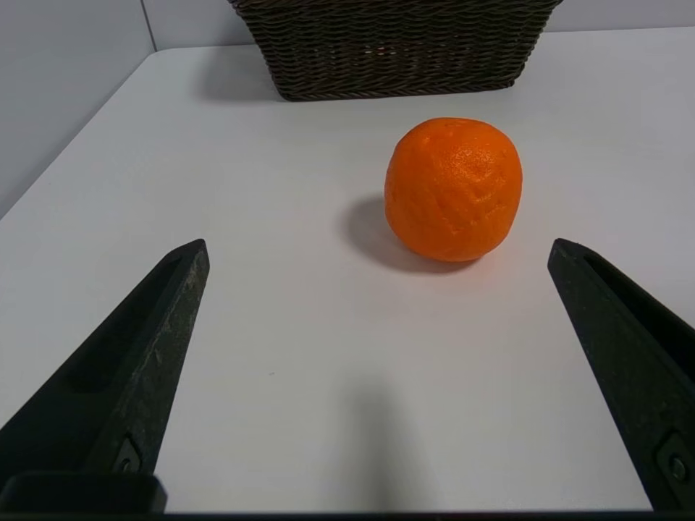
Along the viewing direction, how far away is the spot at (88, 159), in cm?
38.3 cm
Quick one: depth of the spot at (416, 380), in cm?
21.7 cm
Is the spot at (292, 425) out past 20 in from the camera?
No
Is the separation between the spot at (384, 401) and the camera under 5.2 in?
No
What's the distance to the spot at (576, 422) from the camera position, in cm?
19.9 cm
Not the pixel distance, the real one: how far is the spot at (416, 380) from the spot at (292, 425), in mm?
60 mm
